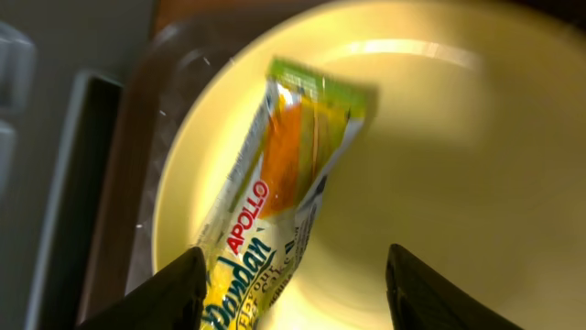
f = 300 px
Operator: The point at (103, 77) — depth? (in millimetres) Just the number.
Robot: 164
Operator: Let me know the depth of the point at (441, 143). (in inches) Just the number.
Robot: 4.7
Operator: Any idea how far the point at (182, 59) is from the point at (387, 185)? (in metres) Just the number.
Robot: 0.132
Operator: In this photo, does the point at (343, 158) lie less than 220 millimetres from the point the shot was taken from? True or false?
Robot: True
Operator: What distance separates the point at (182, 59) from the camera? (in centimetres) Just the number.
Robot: 17.0
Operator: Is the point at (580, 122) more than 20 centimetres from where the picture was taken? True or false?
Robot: False
